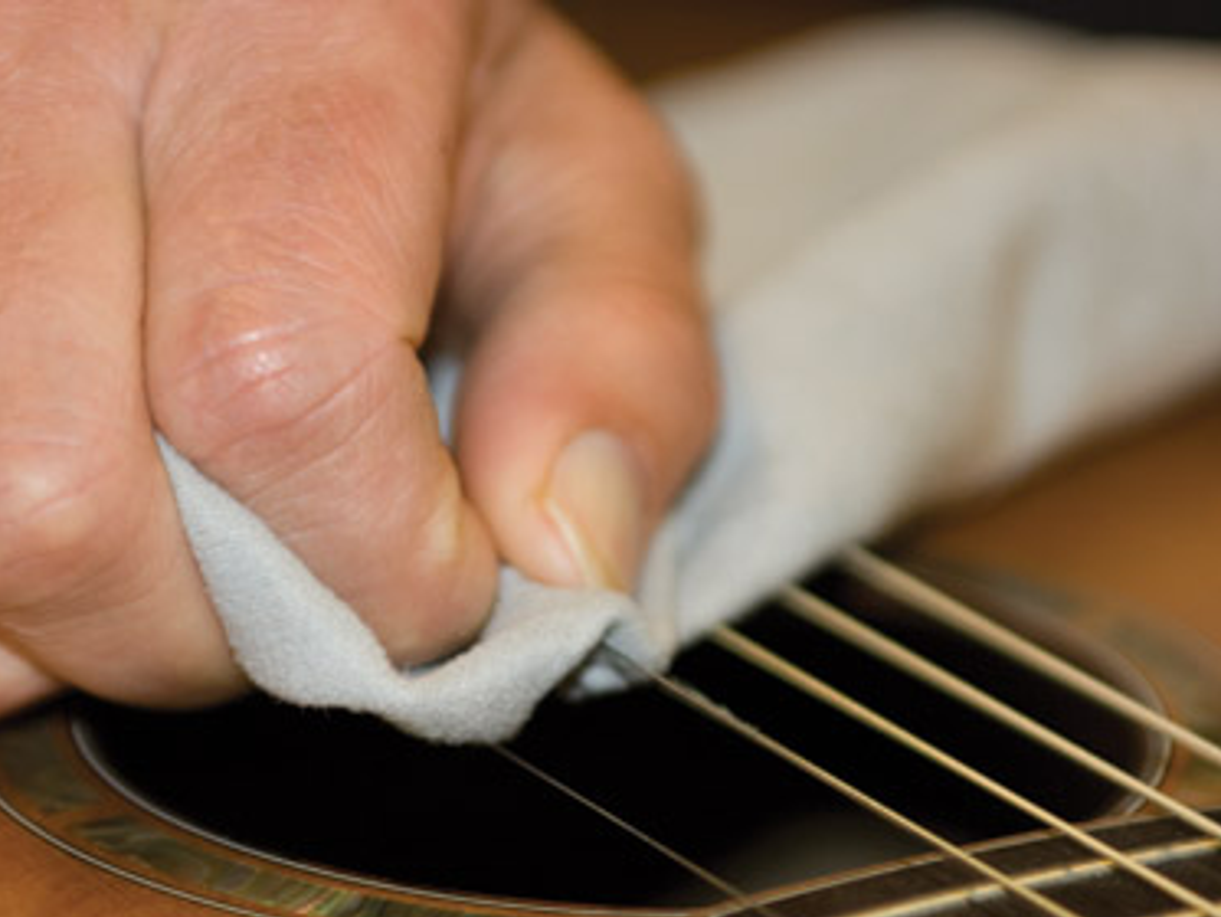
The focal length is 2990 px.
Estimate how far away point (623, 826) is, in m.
0.279
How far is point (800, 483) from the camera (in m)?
0.330
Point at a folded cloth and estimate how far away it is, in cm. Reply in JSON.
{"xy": [944, 309], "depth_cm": 36.1}
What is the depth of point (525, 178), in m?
0.333
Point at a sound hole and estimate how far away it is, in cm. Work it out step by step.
Position in the image: (633, 771)
Opposite edges: (122, 790), (1153, 741)
Apparent size = √((1153 − 122)² + (790 − 741)²) = 1032 px
Actual size ≈ 9.9 cm
Distance from the camera = focal length × actual size ÷ apparent size = 2990 × 9.9 ÷ 1032 = 28.7 cm
